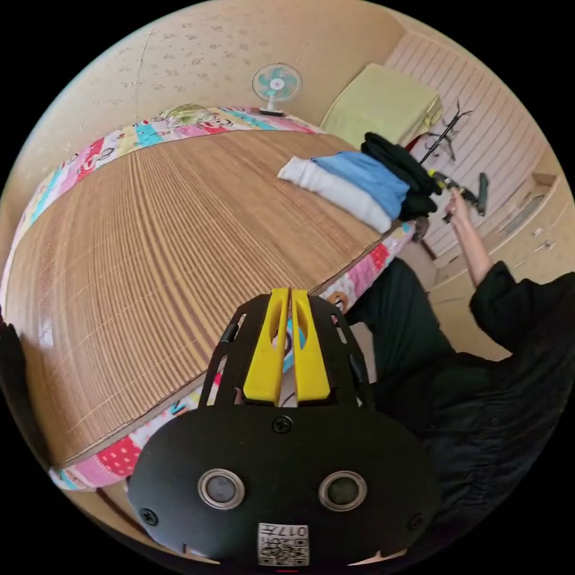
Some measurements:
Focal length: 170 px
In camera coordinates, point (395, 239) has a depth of 51 cm.
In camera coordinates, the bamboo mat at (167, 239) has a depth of 26 cm.
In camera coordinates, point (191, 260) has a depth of 26 cm.
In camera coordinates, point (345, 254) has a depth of 37 cm.
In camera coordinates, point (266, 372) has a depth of 7 cm.
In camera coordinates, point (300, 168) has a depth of 42 cm.
